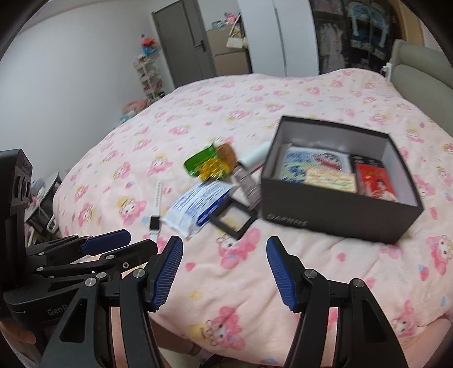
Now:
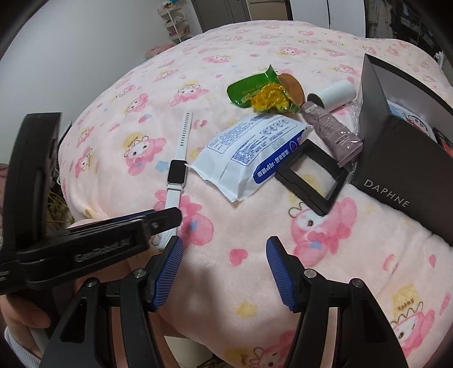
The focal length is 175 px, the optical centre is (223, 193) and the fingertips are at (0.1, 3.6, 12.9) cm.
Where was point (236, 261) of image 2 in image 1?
[189, 269]
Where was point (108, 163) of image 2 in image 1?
[108, 218]
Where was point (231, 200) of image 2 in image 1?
[185, 237]
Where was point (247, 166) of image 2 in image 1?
[192, 217]
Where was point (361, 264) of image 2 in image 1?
[263, 264]
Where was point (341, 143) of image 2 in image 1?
[250, 195]
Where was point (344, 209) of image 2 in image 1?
[250, 234]
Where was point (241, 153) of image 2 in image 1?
[190, 210]
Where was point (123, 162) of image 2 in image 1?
[119, 217]
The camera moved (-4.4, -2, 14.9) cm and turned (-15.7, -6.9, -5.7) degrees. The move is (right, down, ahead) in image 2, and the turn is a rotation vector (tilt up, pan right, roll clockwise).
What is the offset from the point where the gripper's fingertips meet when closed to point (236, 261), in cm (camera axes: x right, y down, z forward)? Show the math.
In image 1: (189, 269)
Lens distortion: too large to triangulate
Depth ≈ 15.9 cm
Right of the camera ≈ 1.2 cm
Down from the camera ≈ 6.5 cm
Offset = (right, down, depth) − fingertips = (1.2, 6.5, 15.9) − (0.1, 3.6, 12.9) = (1.1, 2.9, 3.0) cm
Between the fingers? no
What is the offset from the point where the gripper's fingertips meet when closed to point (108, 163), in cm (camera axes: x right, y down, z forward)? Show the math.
In image 1: (108, 218)
Lens distortion: too large to triangulate
Depth ≈ 26.1 cm
Right of the camera ≈ -20.8 cm
Down from the camera ≈ -5.4 cm
Offset = (right, down, depth) − fingertips = (-20.8, -5.4, 26.1) − (0.1, 3.6, 12.9) = (-20.9, -9.0, 13.2) cm
Between the fingers? no
